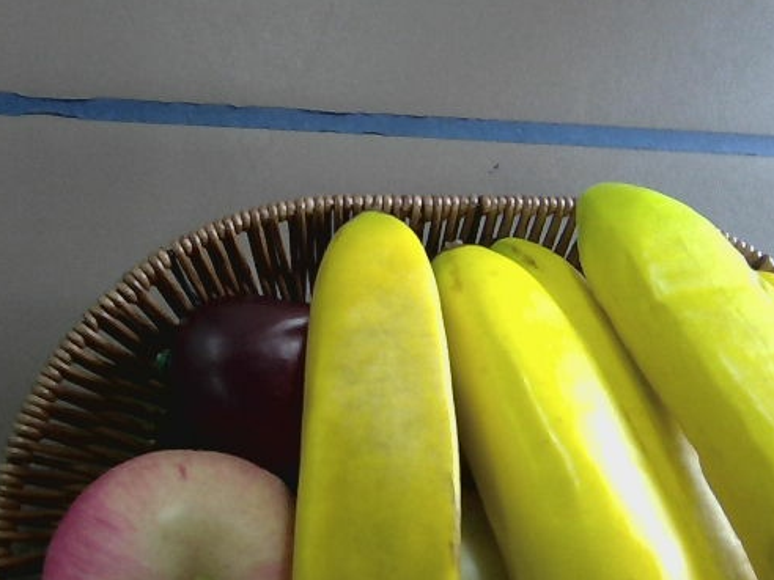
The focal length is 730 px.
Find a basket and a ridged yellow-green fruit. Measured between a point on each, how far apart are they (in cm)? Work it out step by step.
Basket: at (93, 409), depth ≈ 23.9 cm
Ridged yellow-green fruit: at (376, 505), depth ≈ 16.7 cm
Offset in the image plane ≈ 8.5 cm
Depth offset = 23.9 - 16.7 = 7.2 cm
Distance = √(offset in the image plane² + depth offset²) = √(8.5² + 7.2²) = 11.1 cm
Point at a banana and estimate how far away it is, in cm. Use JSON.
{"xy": [699, 323], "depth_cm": 18.8}
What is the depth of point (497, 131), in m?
0.309
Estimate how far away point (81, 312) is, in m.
0.276
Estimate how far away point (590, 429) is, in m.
0.177
